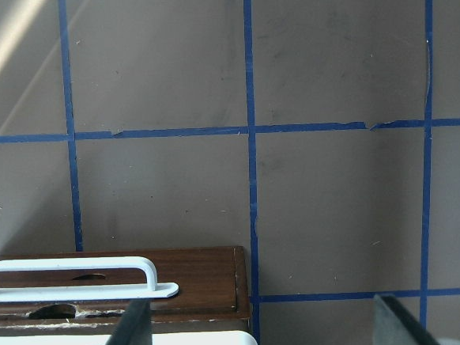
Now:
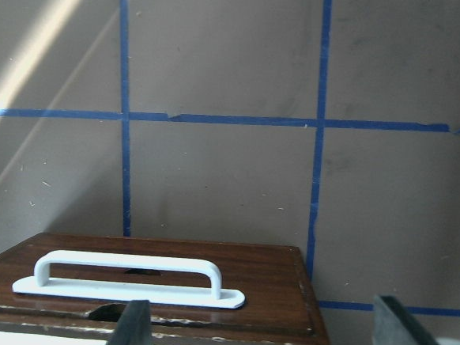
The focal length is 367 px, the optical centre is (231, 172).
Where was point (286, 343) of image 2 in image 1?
[210, 320]
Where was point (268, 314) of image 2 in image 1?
[200, 300]
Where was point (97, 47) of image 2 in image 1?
[41, 75]
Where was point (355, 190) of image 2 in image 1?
[289, 188]
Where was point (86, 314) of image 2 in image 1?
[27, 314]
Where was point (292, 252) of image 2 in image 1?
[235, 251]
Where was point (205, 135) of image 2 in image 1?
[147, 149]
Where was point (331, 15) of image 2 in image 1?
[250, 33]
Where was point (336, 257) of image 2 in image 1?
[279, 253]
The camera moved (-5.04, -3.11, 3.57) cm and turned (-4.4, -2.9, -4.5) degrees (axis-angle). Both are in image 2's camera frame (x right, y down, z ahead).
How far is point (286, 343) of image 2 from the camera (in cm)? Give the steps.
In image 1: (210, 320)
Lens distortion: small
With the camera's turn undone = (210, 320) rotated by (4.4, 2.9, 4.5) degrees = (219, 287)
Parallax in x = 219 - 286 = -67 px
Pixels from centre = 219 - 231 = -12 px
Depth = (focal length · move right - pixels from centre · move ahead) / parallax = (367 · (-5.04) - (-12) · 3.57) / (-67) = (-1849.68 - (-42.84)) / (-67) = -1806.84 / (-67) = 27.0 cm
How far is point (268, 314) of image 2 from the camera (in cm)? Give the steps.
In image 1: (200, 300)
Lens distortion: small
With the camera's turn undone = (200, 300) rotated by (4.4, 2.9, 4.5) degrees = (211, 267)
Parallax in x = 211 - 268 = -57 px
Pixels from centre = 211 - 231 = -20 px
Depth = (focal length · move right - pixels from centre · move ahead) / parallax = (367 · (-5.04) - (-20) · 3.57) / (-57) = (-1849.68 - (-71.4)) / (-57) = -1778.28 / (-57) = 31.2 cm
